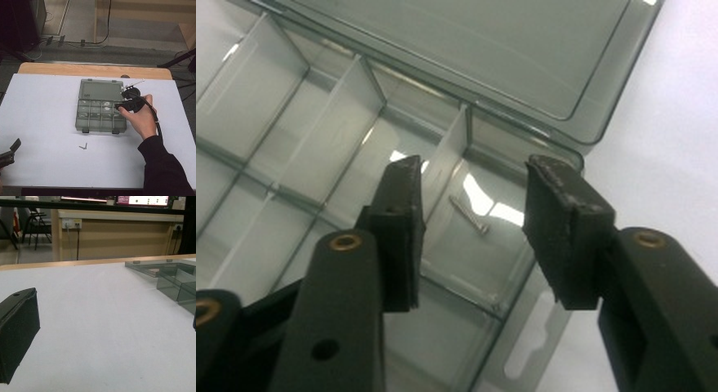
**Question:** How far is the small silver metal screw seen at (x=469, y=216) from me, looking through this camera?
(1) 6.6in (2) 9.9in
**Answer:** (1)

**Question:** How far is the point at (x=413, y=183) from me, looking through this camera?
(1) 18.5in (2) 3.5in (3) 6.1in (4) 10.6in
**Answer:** (2)

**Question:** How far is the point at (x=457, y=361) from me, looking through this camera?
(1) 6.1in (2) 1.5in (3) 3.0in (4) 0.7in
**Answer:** (1)

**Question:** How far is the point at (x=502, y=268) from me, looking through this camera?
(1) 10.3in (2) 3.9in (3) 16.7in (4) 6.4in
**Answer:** (4)

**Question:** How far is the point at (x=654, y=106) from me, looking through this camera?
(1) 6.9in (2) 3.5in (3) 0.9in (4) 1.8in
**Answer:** (1)

